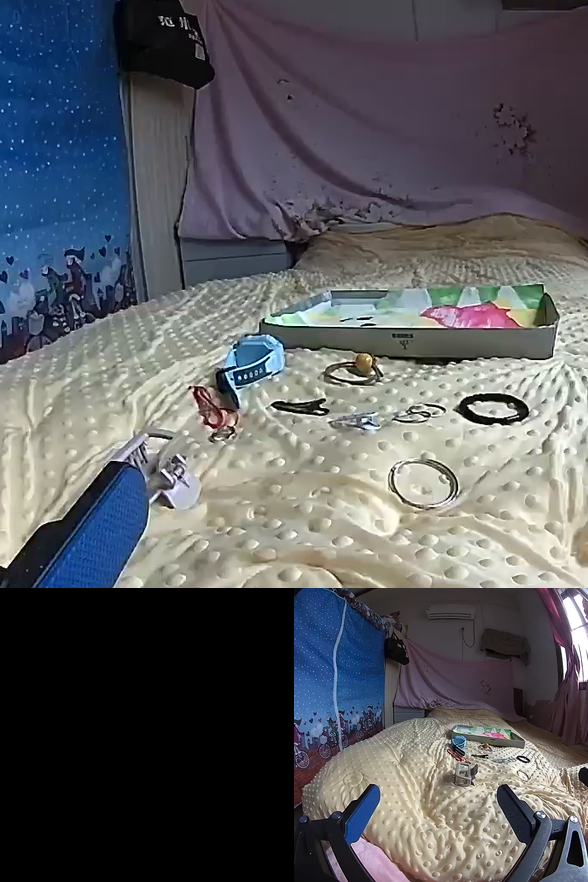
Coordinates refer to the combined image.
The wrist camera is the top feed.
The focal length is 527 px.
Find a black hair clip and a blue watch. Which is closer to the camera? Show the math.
Black hair clip: pixel (300, 406), depth ≈ 44.9 cm
Blue watch: pixel (249, 368), depth ≈ 49.9 cm
Comparison: 44.9 < 49.9
Closer to the camera: black hair clip
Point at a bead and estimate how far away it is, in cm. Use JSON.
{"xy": [361, 364], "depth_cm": 52.2}
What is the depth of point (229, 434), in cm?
40.7
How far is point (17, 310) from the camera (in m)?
1.01
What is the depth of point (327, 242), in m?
1.69
